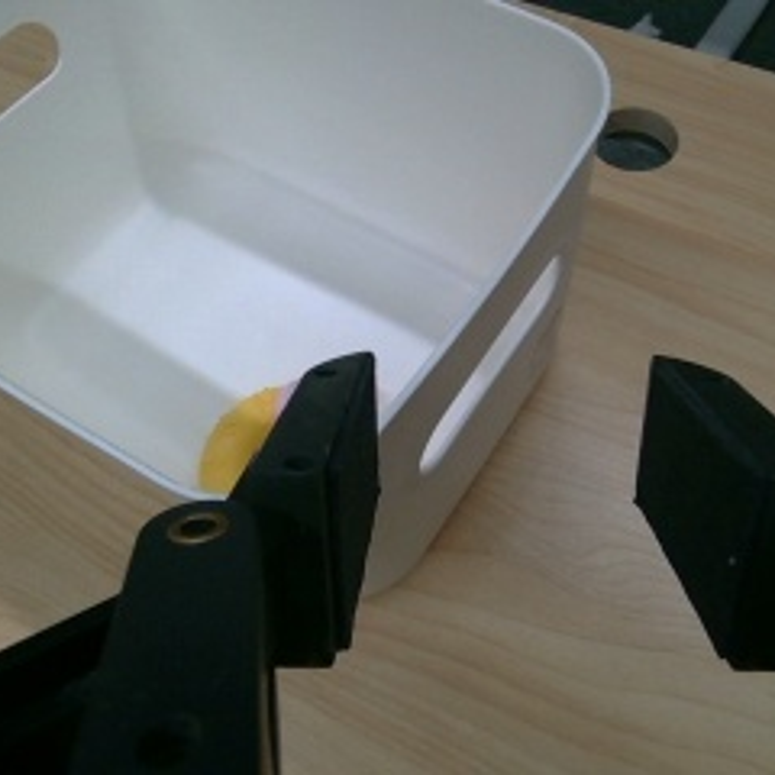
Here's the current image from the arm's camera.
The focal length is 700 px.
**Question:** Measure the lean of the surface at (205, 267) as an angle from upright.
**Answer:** 88 deg

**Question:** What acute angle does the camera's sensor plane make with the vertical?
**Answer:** 61 deg

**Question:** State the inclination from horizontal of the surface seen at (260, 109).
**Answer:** 85 deg

